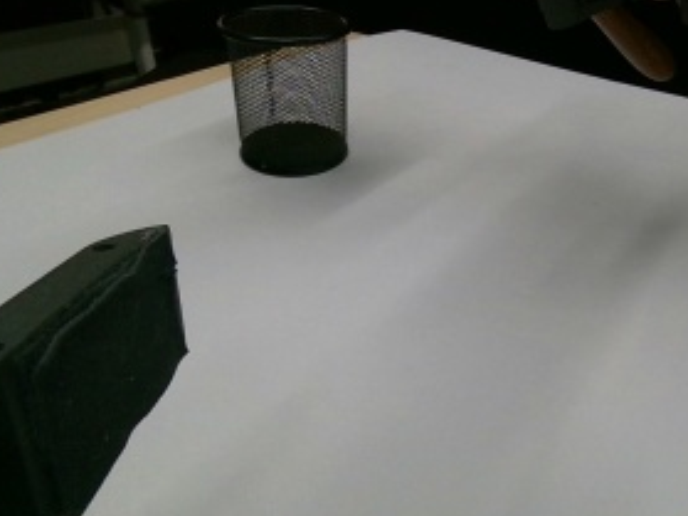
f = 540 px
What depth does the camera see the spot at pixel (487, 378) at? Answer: 24.4 centimeters.
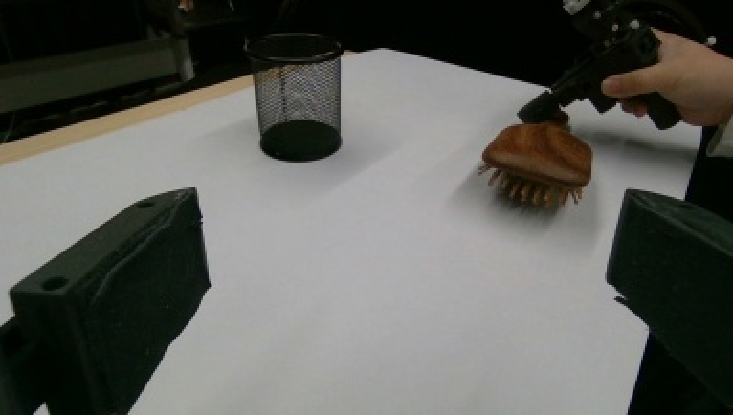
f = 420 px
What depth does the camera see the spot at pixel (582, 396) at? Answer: 21.1 centimeters.
